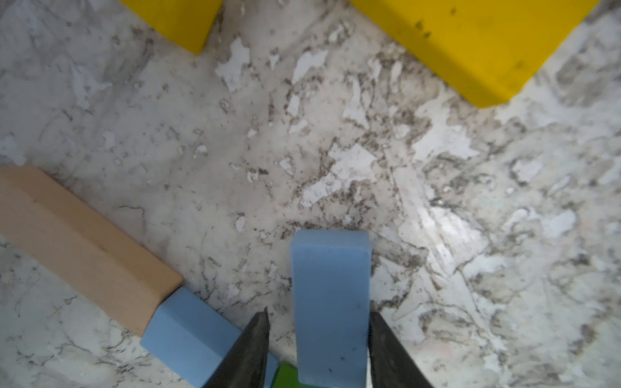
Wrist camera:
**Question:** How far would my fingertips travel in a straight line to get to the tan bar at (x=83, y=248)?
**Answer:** 107 mm

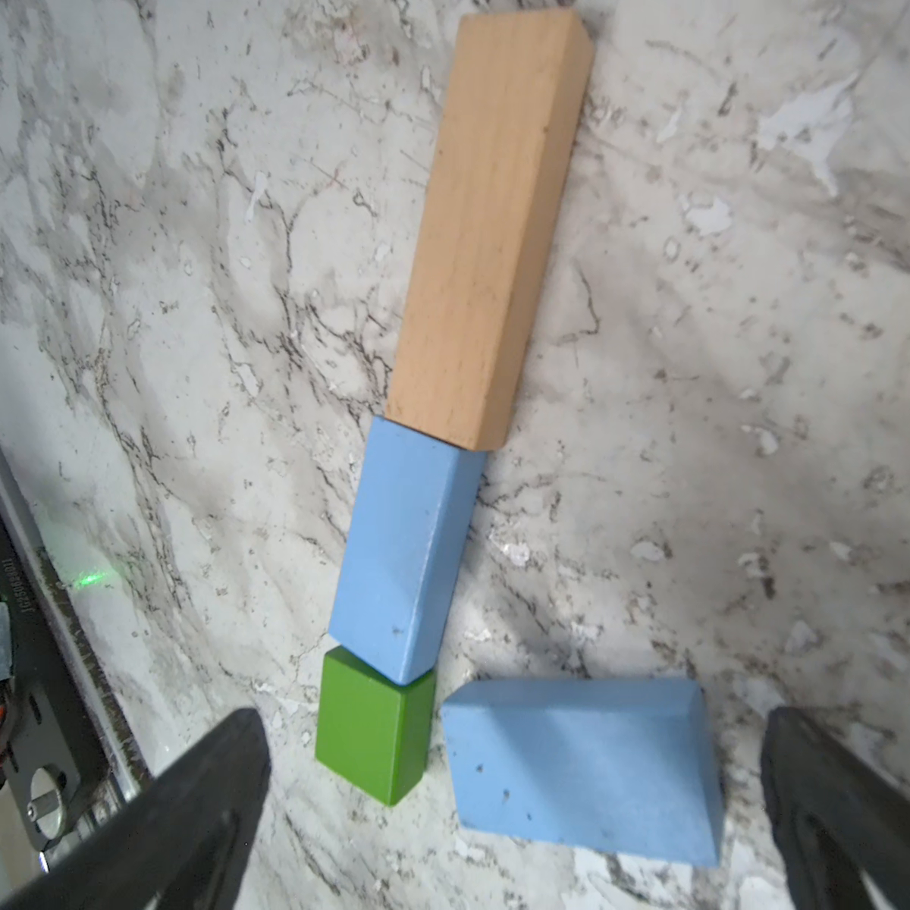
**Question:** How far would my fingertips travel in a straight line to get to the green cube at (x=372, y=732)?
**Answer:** 58 mm

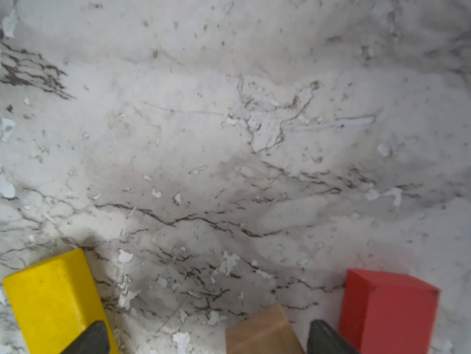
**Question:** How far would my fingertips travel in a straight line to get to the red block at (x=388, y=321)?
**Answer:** 76 mm

